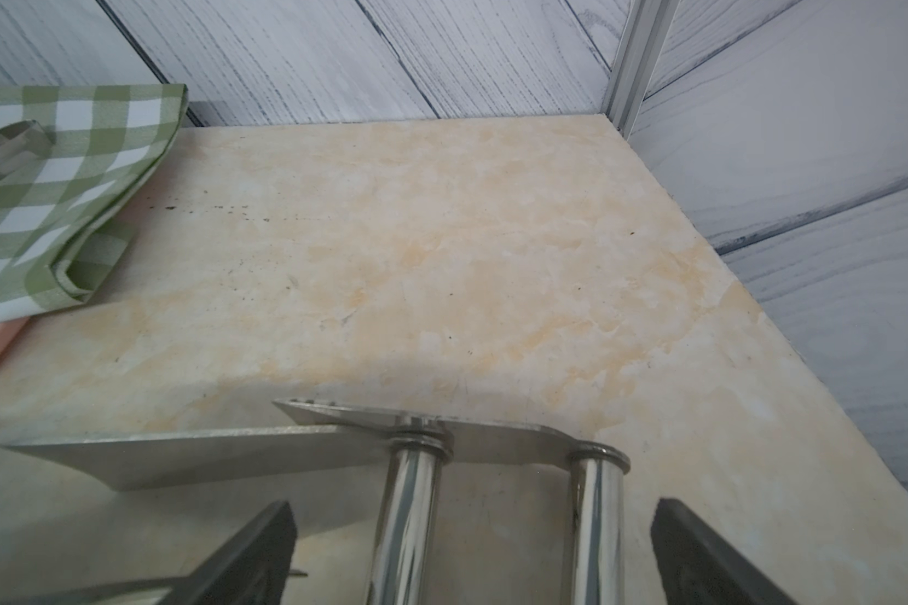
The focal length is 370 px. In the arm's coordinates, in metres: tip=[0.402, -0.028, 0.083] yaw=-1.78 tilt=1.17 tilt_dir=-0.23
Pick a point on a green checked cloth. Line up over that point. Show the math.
Green checked cloth: at (44, 241)
Spot straight below the gripper: (468, 548)
Offset right in the image: about -0.229 m
Offset up in the image: about 0.119 m
Image right, in the arm's axes = (cos(yaw), sin(yaw)) = (cos(-1.78), sin(-1.78)) = (-0.208, -0.978)
Image up, in the arm's axes = (-sin(yaw), cos(yaw)) = (0.978, -0.208)
Move = offset right * image right + offset up * image up = -0.229 * (-0.208, -0.978) + 0.119 * (0.978, -0.208) = (0.164, 0.199) m
New position = tip + move = (0.402, -0.028) + (0.164, 0.199) = (0.566, 0.171) m
Distance to move = sqrt(0.164^2 + 0.199^2) = 0.258 m
Lined up to begin with (within 0.02 m)? 0.258 >= 0.02, so no
